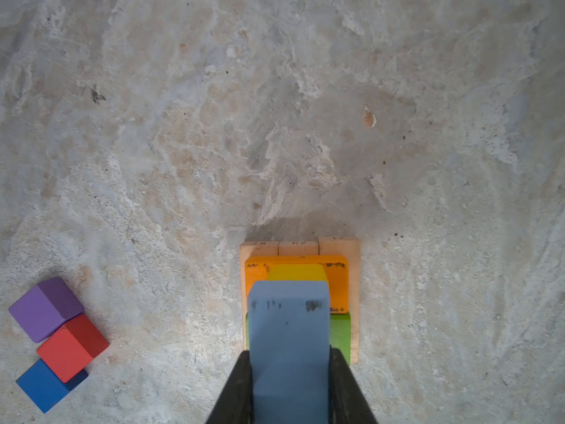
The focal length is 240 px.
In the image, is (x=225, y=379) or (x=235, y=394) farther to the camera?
(x=225, y=379)

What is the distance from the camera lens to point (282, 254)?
145 mm

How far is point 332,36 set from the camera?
14.9 centimetres

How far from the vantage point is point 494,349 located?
0.150 m

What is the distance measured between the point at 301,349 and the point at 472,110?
0.161 m

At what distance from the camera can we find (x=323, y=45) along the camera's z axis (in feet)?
0.490

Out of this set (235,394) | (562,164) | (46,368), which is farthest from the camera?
(46,368)

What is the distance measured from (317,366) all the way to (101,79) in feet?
0.660

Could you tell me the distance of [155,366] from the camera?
6.87 inches

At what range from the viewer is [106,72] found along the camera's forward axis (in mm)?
164

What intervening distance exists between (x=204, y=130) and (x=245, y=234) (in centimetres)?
6.8

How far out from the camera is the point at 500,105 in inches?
5.57

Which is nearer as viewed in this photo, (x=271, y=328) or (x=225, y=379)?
(x=271, y=328)

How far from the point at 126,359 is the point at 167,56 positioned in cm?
20.0

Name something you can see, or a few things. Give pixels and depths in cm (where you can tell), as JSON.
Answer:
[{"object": "orange block", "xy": [337, 289], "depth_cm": 12.9}, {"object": "yellow block", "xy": [297, 273]}, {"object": "light-blue block", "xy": [287, 322], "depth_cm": 8.2}]

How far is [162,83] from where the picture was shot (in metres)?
0.160

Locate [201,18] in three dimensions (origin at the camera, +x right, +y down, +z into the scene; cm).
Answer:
(-4.9, -11.0, 15.6)

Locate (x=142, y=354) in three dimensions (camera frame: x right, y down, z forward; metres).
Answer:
(-0.104, 0.099, 0.175)
